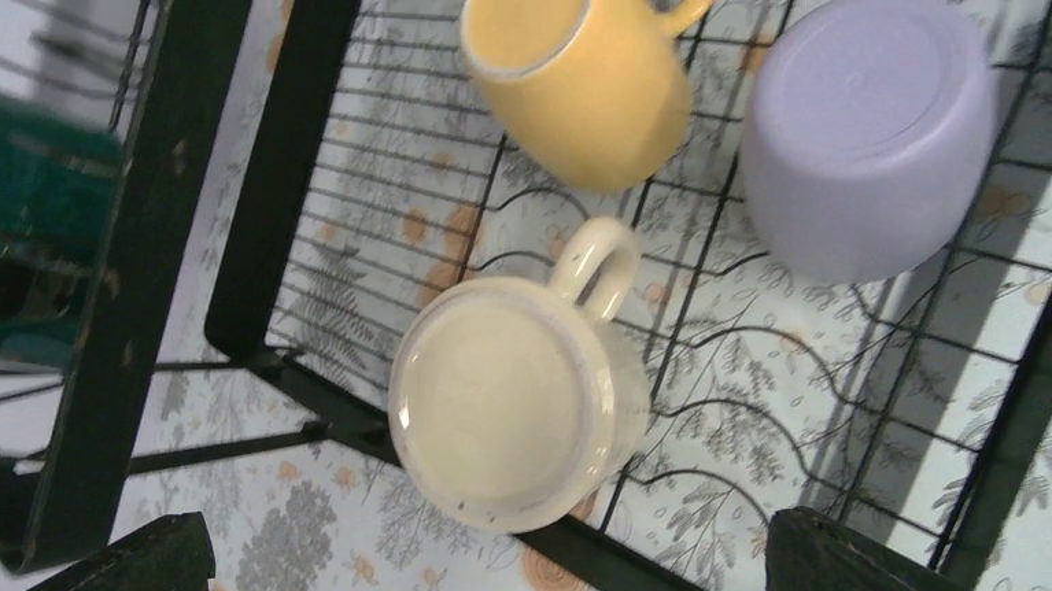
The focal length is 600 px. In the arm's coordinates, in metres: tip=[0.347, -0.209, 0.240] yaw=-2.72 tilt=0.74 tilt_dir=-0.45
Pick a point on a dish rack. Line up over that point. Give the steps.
Dish rack: at (391, 191)
Spot straight below the gripper: (729, 436)
Error right in the picture ≈ -0.207 m
Error up in the picture ≈ 0.162 m
Picture right, in the arm's axes = (cos(yaw), sin(yaw)) = (cos(-2.72), sin(-2.72)) = (-0.912, -0.409)
Picture up, in the arm's axes = (-sin(yaw), cos(yaw)) = (0.409, -0.912)
Move = error right * picture right + error up * picture up = -0.207 * (-0.912, -0.409) + 0.162 * (0.409, -0.912) = (0.255, -0.063) m
Goal = tip + move = (0.347, -0.209) + (0.255, -0.063) = (0.602, -0.272) m
Length of the move = sqrt(0.255^2 + (-0.063)^2) = 0.263 m
Lined up to begin with (within 0.02 m)? 0.263 >= 0.02, so no
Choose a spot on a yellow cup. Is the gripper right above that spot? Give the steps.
Yellow cup: at (574, 65)
Spot straight below the gripper: (729, 436)
Error right in the picture ≈ -0.023 m
Error up in the picture ≈ 0.139 m
Picture right, in the arm's axes = (cos(yaw), sin(yaw)) = (cos(-2.72), sin(-2.72)) = (-0.912, -0.409)
Picture up, in the arm's axes = (-sin(yaw), cos(yaw)) = (0.409, -0.912)
Move = error right * picture right + error up * picture up = -0.023 * (-0.912, -0.409) + 0.139 * (0.409, -0.912) = (0.078, -0.117) m
Goal = tip + move = (0.347, -0.209) + (0.078, -0.117) = (0.425, -0.326) m
Length of the move = sqrt(0.078^2 + (-0.117)^2) = 0.141 m
Lined up (within 0.02 m)? 0.141 >= 0.02, so no
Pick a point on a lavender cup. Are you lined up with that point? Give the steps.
Lavender cup: at (871, 103)
Spot straight below the gripper: (729, 436)
Error right in the picture ≈ 0.063 m
Error up in the picture ≈ 0.098 m
Picture right, in the arm's axes = (cos(yaw), sin(yaw)) = (cos(-2.72), sin(-2.72)) = (-0.912, -0.409)
Picture up, in the arm's axes = (-sin(yaw), cos(yaw)) = (0.409, -0.912)
Move = error right * picture right + error up * picture up = 0.063 * (-0.912, -0.409) + 0.098 * (0.409, -0.912) = (-0.017, -0.115) m
Goal = tip + move = (0.347, -0.209) + (-0.017, -0.115) = (0.330, -0.324) m
Length of the move = sqrt((-0.017)^2 + (-0.115)^2) = 0.116 m
Lined up (within 0.02 m)? 0.116 >= 0.02, so no
